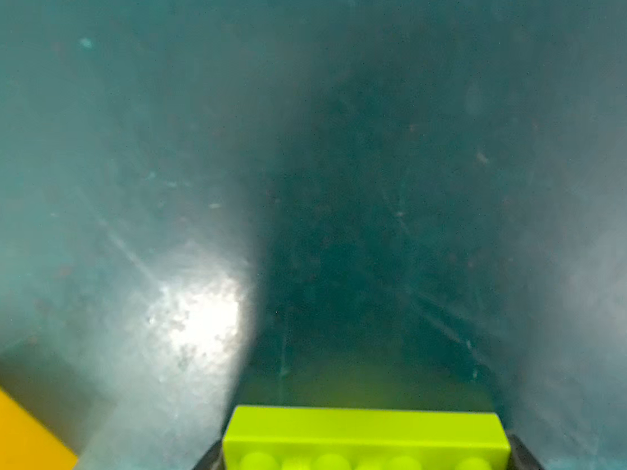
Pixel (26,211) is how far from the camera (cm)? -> 8.1 cm
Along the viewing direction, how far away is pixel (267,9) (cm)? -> 6.6 cm
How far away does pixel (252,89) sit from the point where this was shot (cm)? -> 7.0 cm
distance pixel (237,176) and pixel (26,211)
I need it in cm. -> 4.3 cm
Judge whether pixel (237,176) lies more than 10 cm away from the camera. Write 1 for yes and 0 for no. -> 0
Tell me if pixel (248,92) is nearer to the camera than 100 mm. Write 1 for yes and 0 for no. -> 1
